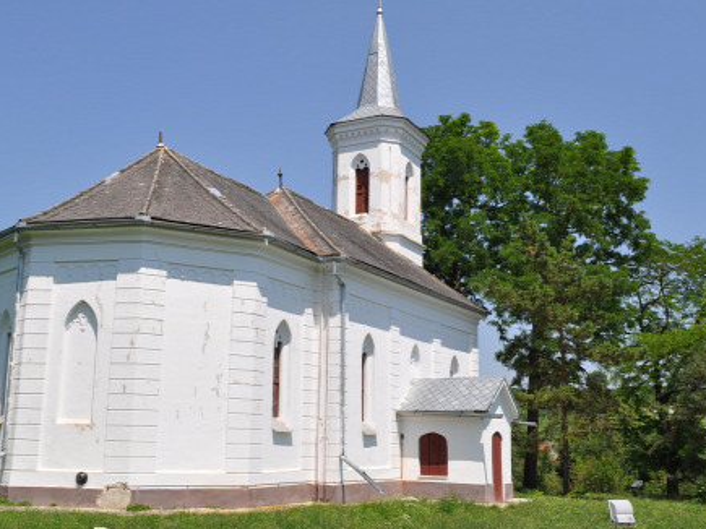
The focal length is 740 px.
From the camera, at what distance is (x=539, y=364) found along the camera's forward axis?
29.3m

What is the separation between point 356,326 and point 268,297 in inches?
144

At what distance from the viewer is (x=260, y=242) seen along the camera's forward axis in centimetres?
1805

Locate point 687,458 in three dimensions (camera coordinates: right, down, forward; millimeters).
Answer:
(13465, 7819, 30328)

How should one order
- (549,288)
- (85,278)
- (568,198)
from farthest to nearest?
(568,198) > (549,288) > (85,278)

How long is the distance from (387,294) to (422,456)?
516 centimetres

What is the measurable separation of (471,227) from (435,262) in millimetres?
2366

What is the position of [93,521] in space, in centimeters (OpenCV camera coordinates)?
(-459, 455, 1296)

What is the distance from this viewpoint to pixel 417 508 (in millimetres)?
17461

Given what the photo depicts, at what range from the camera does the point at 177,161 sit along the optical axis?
20.3 m

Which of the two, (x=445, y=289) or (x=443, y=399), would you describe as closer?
(x=443, y=399)

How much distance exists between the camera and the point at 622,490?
33621 mm

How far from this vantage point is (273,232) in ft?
61.8

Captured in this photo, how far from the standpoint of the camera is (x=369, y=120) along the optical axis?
29.5 m

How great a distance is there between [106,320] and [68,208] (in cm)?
327

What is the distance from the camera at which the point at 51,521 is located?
42.0 feet

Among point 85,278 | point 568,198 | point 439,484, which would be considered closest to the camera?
point 85,278

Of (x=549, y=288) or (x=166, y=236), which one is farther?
(x=549, y=288)

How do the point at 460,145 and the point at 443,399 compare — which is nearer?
the point at 443,399

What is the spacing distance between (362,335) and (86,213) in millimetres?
8494

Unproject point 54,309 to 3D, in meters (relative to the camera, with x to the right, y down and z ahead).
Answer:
(-7.03, 1.05, 17.23)

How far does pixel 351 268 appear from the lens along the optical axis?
2099 cm

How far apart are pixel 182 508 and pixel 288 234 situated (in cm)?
803
